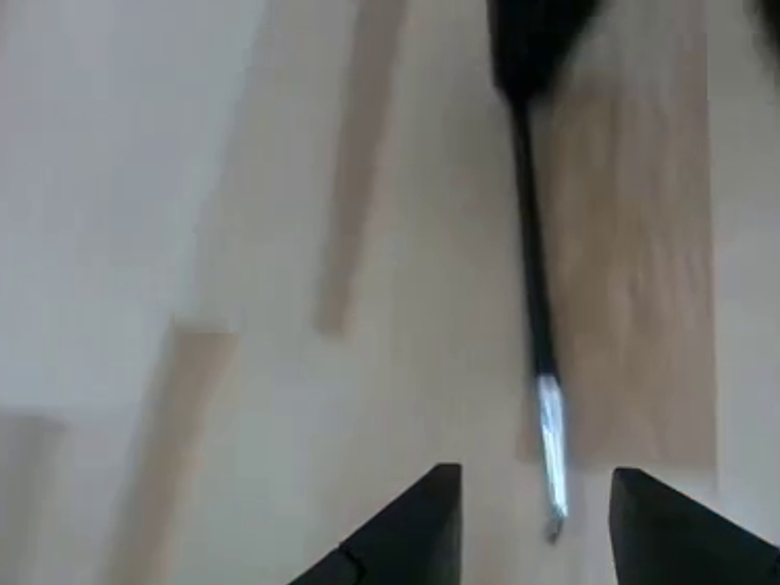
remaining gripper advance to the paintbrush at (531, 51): 0.10m
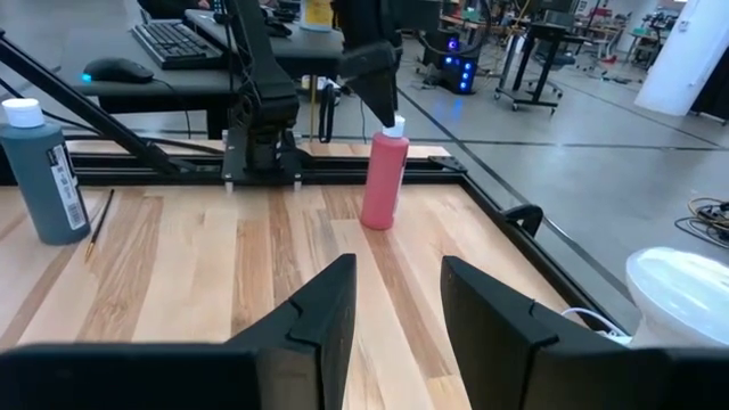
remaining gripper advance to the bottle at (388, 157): 0.38m
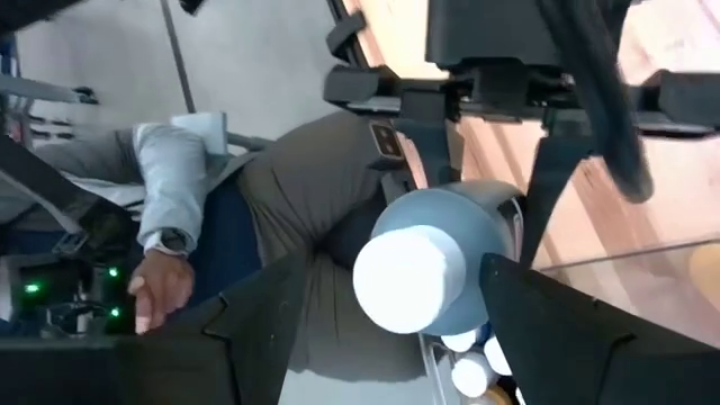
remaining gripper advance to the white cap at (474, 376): 0.11m
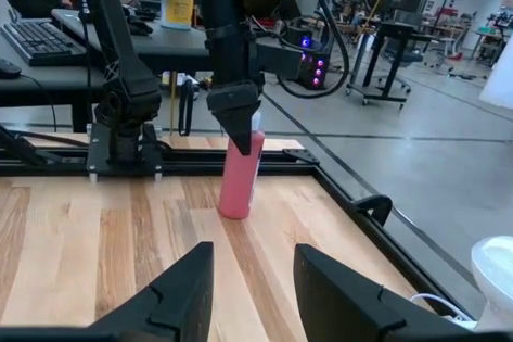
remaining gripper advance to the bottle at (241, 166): 0.39m
